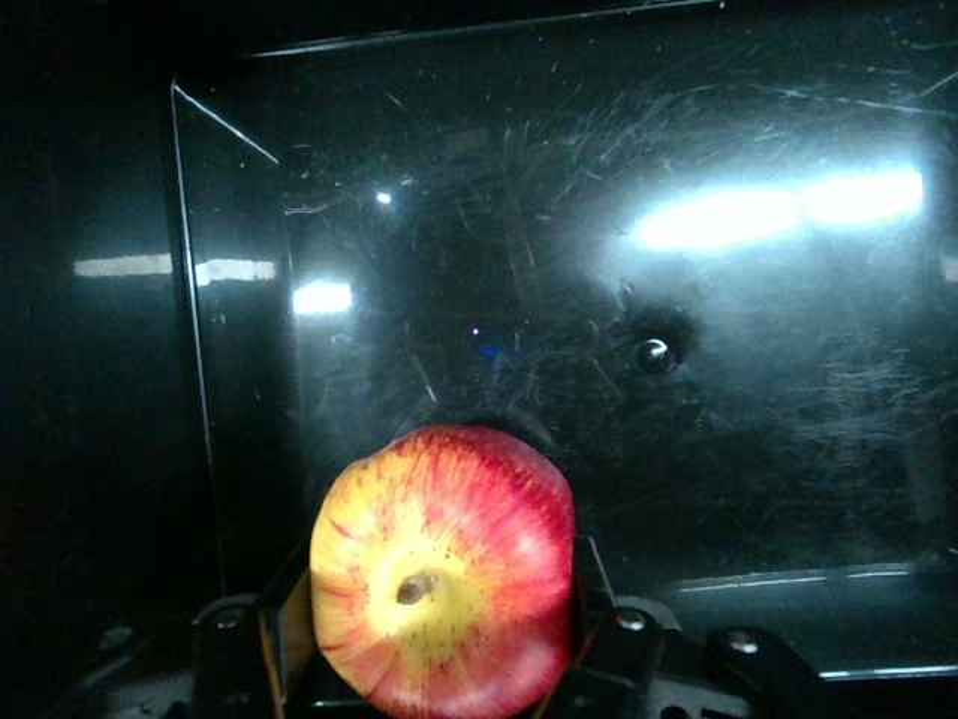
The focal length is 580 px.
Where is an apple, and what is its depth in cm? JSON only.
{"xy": [440, 545], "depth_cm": 12.5}
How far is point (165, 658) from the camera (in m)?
0.109
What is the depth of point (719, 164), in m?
0.179
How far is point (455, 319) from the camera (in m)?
0.186
